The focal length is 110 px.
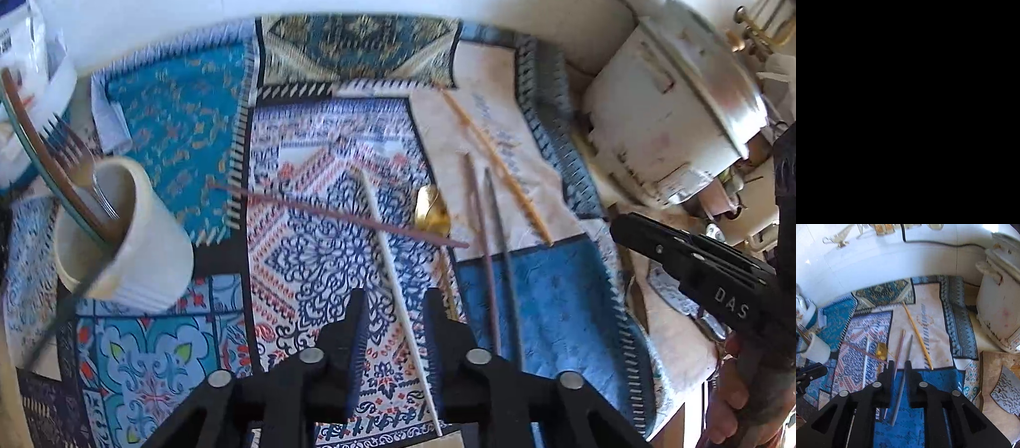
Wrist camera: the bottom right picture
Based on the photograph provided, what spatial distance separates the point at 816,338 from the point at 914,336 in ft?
1.006

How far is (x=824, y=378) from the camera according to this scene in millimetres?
251

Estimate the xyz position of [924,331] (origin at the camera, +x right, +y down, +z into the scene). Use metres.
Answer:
(0.045, -0.012, 0.287)

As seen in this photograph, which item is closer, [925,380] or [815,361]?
[925,380]

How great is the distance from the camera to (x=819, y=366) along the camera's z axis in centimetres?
13.1

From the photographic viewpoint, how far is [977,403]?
0.165 m

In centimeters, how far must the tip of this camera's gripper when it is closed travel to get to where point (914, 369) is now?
12.3

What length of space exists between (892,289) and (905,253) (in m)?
0.140

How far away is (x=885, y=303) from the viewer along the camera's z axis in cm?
37.3

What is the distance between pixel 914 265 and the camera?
283 mm

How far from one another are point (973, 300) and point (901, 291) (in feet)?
0.842

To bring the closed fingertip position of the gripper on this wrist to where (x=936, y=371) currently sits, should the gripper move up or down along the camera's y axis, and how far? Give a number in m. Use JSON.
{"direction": "down", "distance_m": 0.043}

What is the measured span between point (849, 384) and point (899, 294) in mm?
339

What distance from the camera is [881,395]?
0.071 meters

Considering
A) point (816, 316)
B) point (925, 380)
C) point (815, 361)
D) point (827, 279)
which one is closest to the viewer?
point (925, 380)

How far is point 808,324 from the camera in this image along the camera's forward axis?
345mm

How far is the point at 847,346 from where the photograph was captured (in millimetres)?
301

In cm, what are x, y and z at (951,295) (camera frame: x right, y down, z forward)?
(13.8, -12.4, 29.6)

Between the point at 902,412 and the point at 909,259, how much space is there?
41.1cm

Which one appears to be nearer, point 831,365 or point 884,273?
point 831,365

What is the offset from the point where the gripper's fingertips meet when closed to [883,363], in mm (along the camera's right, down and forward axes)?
(-50, 31, 131)

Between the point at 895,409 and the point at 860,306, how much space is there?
0.387m

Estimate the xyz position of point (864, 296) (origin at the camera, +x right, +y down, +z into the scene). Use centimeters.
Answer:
(-17.1, -16.0, 38.2)

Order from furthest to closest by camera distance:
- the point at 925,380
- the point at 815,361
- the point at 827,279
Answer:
the point at 827,279 > the point at 815,361 > the point at 925,380

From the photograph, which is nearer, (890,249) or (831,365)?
(890,249)

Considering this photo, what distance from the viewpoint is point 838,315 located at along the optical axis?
1.308ft

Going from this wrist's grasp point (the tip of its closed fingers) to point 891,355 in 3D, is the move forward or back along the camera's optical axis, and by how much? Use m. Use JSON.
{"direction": "forward", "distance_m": 0.137}
